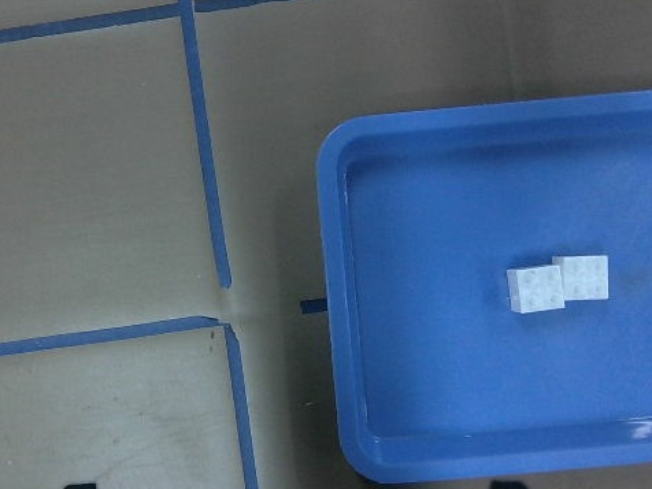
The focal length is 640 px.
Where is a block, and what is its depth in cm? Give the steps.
Location: (534, 286)
Endpoints: (510, 292), (562, 285)
Apparent size = sqrt((562 - 510)^2 + (292 - 285)^2) = 52 px
Real size: about 3.6 cm
Distance from the camera = focal length * real size / apparent size = 640 * 3.6 / 52 = 44.3 cm
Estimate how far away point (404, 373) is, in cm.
48.7
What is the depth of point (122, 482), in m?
0.497
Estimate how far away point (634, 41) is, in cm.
47.9
